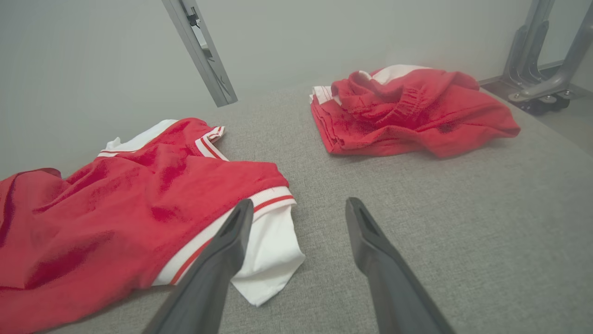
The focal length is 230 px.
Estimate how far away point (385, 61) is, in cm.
70.5
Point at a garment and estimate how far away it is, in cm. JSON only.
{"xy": [406, 108], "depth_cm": 20.1}
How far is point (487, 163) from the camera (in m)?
0.19
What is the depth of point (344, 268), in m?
0.15
